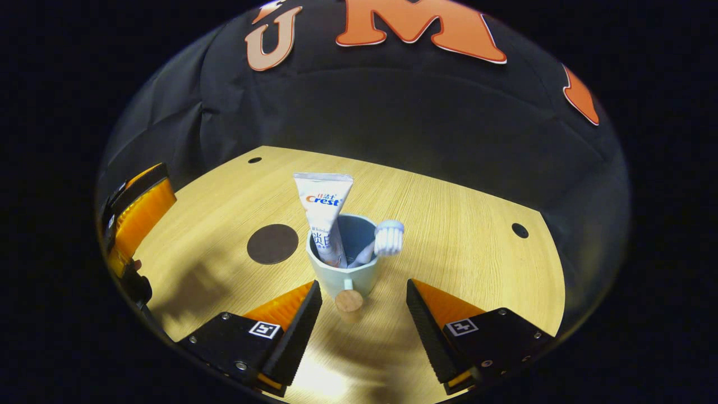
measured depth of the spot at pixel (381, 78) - 29.5 cm.
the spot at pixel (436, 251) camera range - 26.8 cm.
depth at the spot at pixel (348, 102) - 37.8 cm.
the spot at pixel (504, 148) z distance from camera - 28.6 cm.
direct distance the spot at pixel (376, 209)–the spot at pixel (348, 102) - 31.0 cm.
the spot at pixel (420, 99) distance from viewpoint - 30.3 cm.
